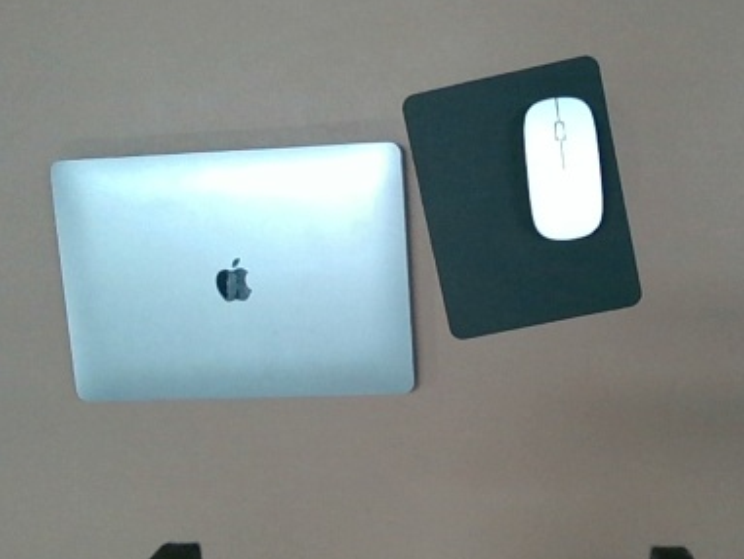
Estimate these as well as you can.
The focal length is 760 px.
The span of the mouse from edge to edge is 5.7 centimeters.
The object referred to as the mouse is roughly 11.1 centimeters long.
